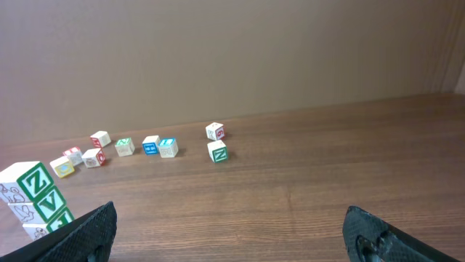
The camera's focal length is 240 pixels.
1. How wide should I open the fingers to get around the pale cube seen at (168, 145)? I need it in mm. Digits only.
39
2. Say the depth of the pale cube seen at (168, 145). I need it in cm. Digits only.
48.6
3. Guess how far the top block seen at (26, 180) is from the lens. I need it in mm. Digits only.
223
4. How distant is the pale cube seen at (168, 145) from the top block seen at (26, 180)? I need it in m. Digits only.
0.272
